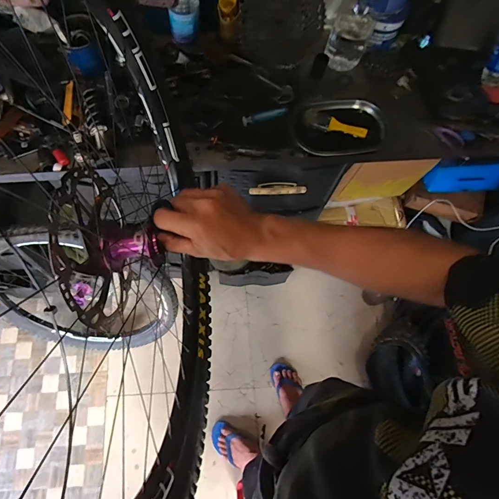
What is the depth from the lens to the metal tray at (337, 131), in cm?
75.8
